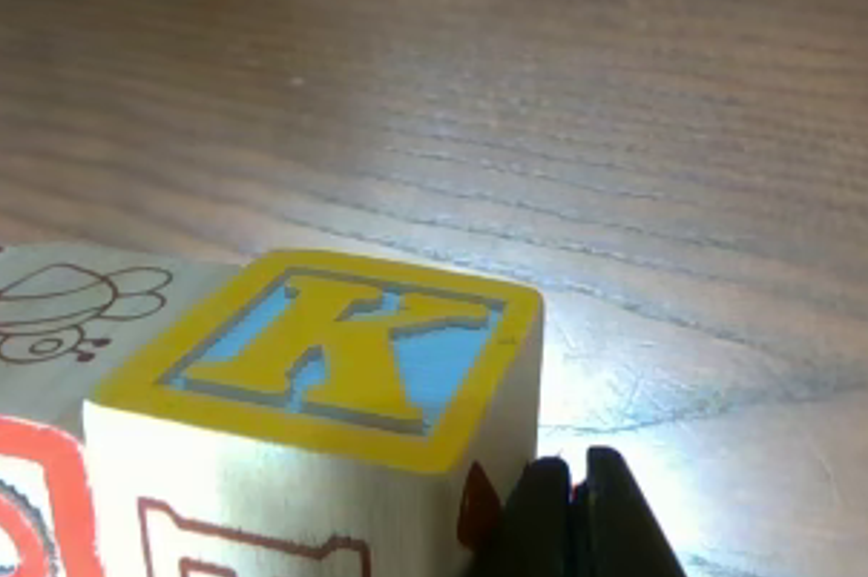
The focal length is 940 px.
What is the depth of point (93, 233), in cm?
27.3
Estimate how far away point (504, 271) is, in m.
0.255
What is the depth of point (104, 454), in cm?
8.2
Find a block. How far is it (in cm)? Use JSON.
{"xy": [314, 477], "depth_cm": 7.5}
